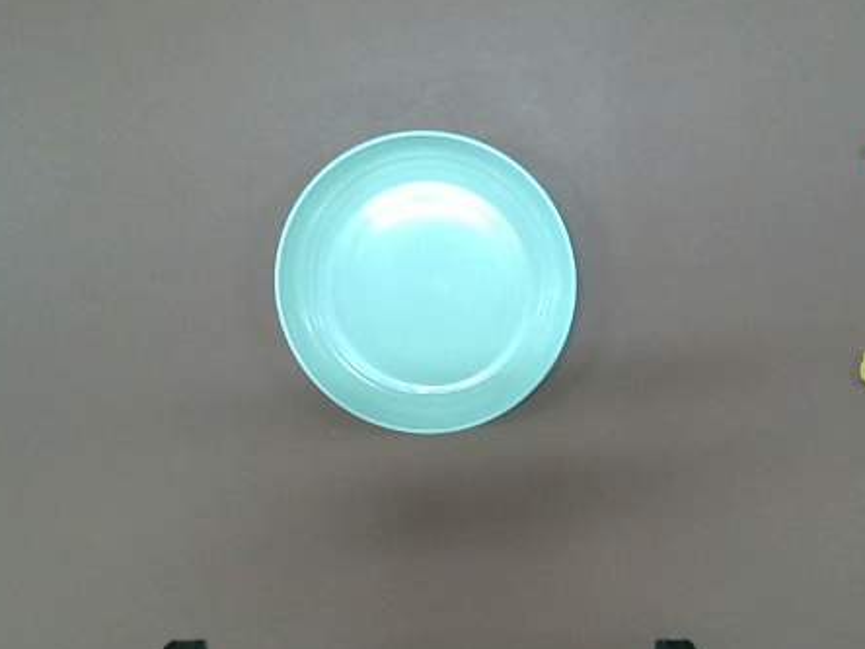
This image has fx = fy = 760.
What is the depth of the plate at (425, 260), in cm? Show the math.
Physical size ≈ 19.7 cm
Edges: (425, 131), (425, 431)
Apparent size = 431 - 131 = 300 px
Distance = focal length × physical size / apparent size = 760 × 19.7 / 300 = 49.9 cm
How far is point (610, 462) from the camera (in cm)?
54.2
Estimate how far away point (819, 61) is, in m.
0.491
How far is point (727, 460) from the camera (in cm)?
54.1
